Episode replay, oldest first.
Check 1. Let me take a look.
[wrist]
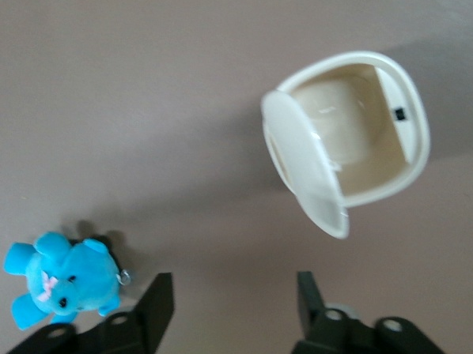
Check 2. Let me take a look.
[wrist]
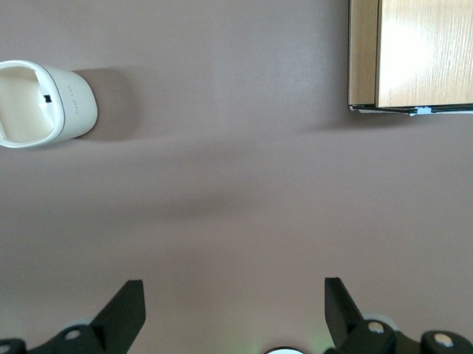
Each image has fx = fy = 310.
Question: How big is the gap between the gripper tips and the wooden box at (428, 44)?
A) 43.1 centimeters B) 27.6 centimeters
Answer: A

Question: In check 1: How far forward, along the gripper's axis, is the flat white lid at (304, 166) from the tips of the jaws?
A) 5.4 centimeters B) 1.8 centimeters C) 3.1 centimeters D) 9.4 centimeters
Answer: D

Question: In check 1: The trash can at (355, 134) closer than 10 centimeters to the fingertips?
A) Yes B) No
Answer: B

